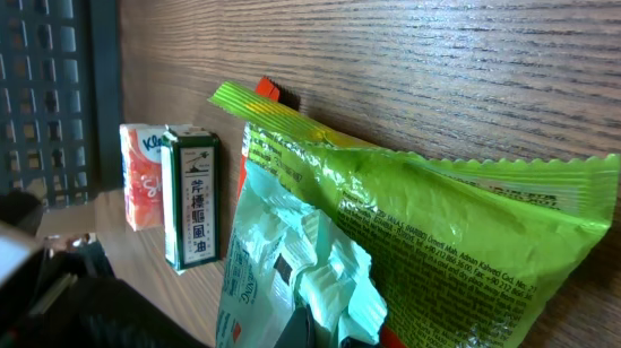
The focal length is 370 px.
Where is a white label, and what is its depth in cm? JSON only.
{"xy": [198, 164], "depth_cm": 24.8}
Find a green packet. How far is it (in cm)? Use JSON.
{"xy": [476, 231], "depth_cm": 9.0}
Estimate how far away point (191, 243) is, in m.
0.26
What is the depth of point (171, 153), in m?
0.24
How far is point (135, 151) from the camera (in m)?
0.25
